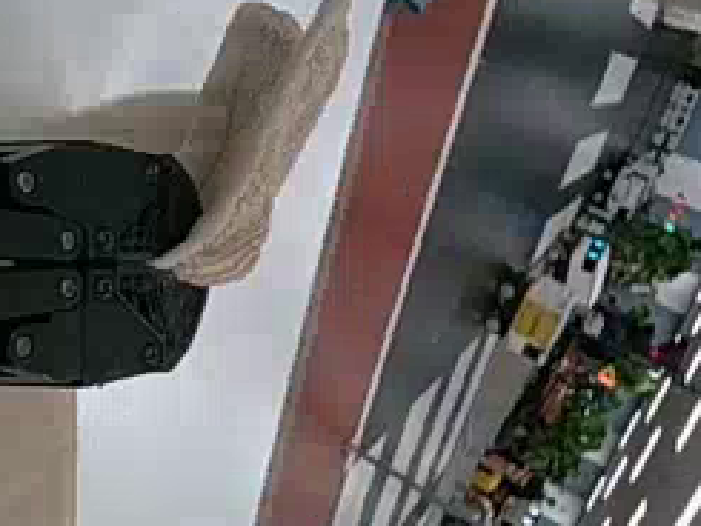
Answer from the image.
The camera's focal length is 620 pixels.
Q: Tell me whether the surface at (x=582, y=4) is closer to the camera than the surface at (x=453, y=78). Return a boolean.
A: False
Q: I need the actual distance from the surface at (x=582, y=4) to the surface at (x=679, y=507), not the on-screen one.
A: 5.9 metres
Q: how far away is the surface at (x=187, y=481) from the camera in this shot
A: 0.6 metres
Q: please estimate depth for the surface at (x=536, y=195)
A: 5.6 metres
Q: Camera distance of the surface at (x=642, y=381)?
A: 12.6 metres
Q: Say whether the surface at (x=679, y=507) is located less than 10 metres from the camera that shot this. Return a boolean.
A: True
Q: Please determine how far apart the surface at (x=453, y=78) and the surface at (x=187, y=481) are.
A: 2.7 metres
Q: How far are the surface at (x=402, y=238) and the surface at (x=642, y=381) from each other?
A: 11.4 metres
